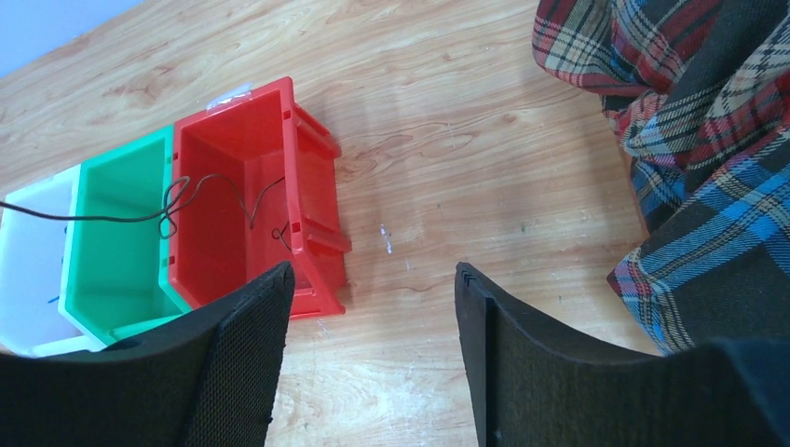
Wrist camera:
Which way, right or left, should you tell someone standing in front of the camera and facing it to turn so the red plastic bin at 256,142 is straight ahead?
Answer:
Right.
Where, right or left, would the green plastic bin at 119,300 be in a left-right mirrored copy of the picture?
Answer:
Right.
